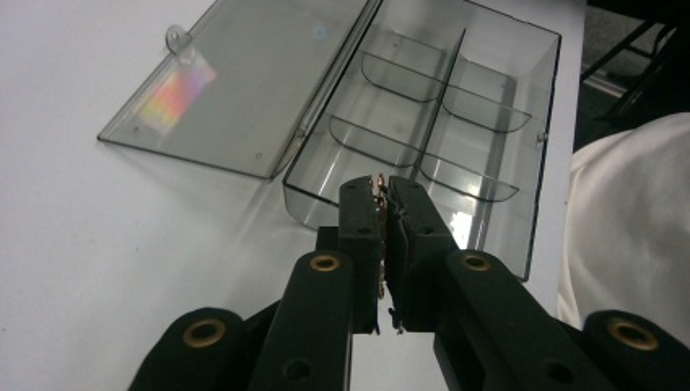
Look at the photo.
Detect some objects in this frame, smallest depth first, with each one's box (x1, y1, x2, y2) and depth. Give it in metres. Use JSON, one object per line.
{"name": "clear plastic compartment box", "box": [99, 0, 560, 279], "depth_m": 0.240}
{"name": "white fabric", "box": [558, 114, 690, 345], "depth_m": 0.250}

